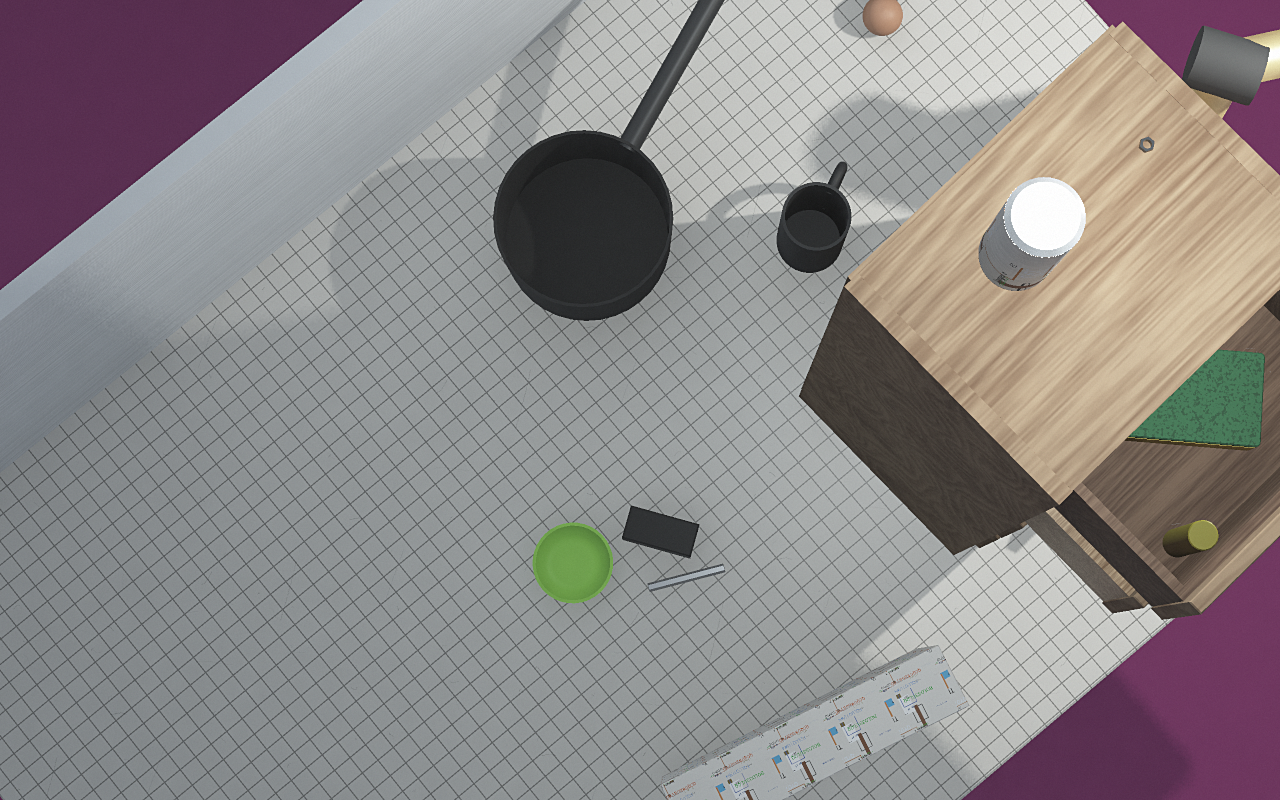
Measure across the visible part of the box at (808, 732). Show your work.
Real size ≈ 6.4 cm
Opposite edges: (796, 709), (830, 775)
Size in pixels = √((830 − 796)² + (775 − 709)²) = 74 px
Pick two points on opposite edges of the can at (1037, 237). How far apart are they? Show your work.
Real size ≈ 5.0 cm
Opposite edges: (999, 212), (1064, 256)
Size in pixels = √((1064 − 999)² + (256 − 212)²) = 78 px
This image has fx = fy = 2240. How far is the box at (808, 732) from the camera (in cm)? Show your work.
Depth = focal length × real size / size in pixels = 2240 × 6.4 / 74 = 193.7 cm
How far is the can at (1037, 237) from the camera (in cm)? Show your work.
Depth = focal length × real size / size in pixels = 2240 × 5.0 / 78 = 143.6 cm
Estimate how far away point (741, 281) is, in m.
2.199
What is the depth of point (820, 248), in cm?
208.6
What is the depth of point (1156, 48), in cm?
319.4
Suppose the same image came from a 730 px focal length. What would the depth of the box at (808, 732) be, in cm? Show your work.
Depth = focal length × real size / size in pixels = 730 × 6.4 / 74 = 63.1 cm
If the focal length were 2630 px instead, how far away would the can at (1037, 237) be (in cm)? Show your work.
Depth = focal length × real size / size in pixels = 2630 × 5.0 / 78 = 168.6 cm
